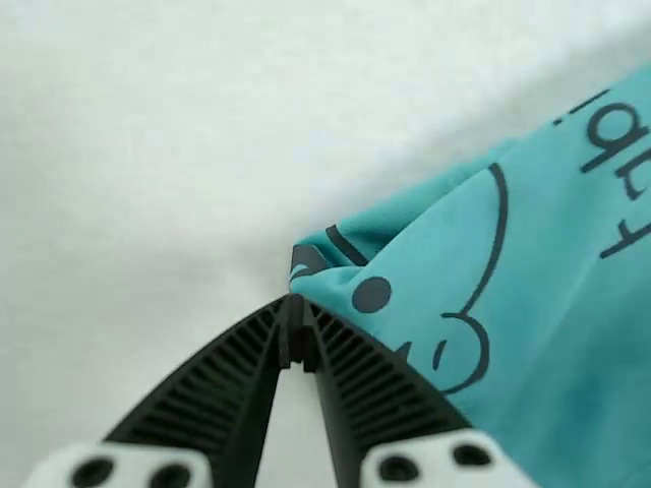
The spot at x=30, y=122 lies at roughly 0.16 meters from the camera.
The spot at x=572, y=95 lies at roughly 0.15 meters from the camera.
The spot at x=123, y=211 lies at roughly 0.17 meters from the camera.
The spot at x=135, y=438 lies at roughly 0.08 meters from the camera.
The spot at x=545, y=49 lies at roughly 0.15 meters from the camera.
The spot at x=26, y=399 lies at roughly 0.20 meters from the camera.
